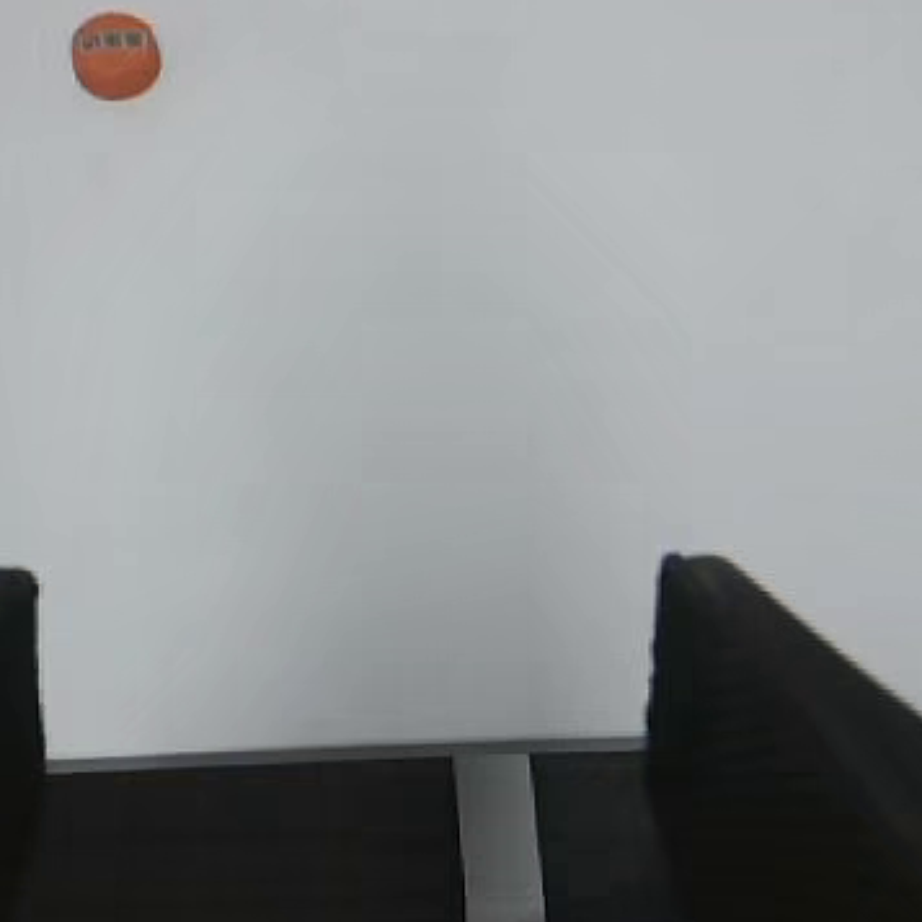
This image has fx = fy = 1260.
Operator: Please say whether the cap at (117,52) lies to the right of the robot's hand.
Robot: No
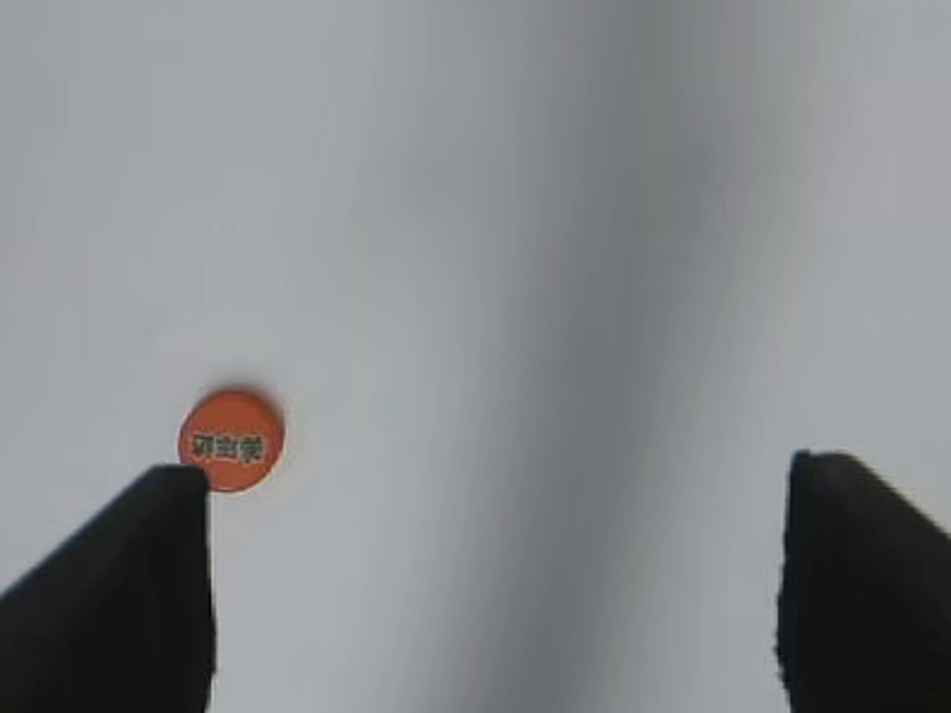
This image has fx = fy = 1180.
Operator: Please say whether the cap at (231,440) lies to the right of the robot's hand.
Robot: No
